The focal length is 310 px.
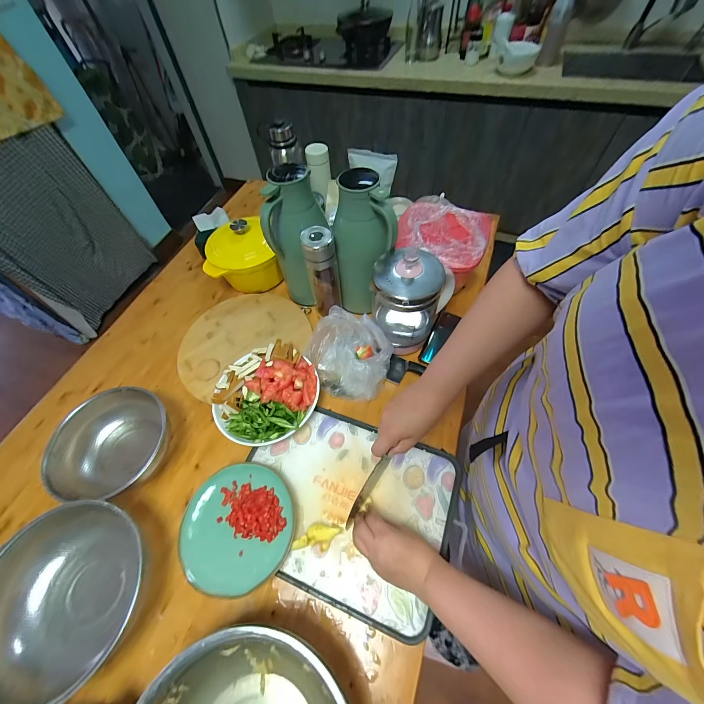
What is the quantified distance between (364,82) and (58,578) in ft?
6.495

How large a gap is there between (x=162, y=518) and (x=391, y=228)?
68.9cm

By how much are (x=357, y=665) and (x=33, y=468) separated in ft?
2.359

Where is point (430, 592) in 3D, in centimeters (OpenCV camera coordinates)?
(10.1, 31.2, 39.8)

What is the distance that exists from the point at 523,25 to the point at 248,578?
209.9 cm

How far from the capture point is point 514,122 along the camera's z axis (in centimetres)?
141.8

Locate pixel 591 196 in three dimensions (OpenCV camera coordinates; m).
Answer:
(0.226, -0.147, 0.293)

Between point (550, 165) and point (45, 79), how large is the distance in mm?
2275

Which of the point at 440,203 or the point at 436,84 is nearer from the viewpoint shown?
the point at 440,203

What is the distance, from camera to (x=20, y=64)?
1.142 metres

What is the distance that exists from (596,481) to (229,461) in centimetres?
58.8

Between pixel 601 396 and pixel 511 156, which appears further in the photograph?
pixel 511 156

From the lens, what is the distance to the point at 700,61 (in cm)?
136.2

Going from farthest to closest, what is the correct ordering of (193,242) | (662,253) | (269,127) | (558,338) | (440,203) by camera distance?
(193,242)
(440,203)
(269,127)
(558,338)
(662,253)

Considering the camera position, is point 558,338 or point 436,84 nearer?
point 558,338

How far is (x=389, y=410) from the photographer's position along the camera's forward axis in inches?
18.62

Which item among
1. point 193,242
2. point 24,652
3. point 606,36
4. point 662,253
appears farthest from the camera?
point 606,36

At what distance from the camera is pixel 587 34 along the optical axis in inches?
53.88

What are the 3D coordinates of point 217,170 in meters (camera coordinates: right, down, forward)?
(-1.027, -1.376, 2.324)

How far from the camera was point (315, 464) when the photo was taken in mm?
585

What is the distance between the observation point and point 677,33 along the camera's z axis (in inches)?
50.16

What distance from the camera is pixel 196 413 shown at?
66.4 centimetres

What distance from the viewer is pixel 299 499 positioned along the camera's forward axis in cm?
55.0
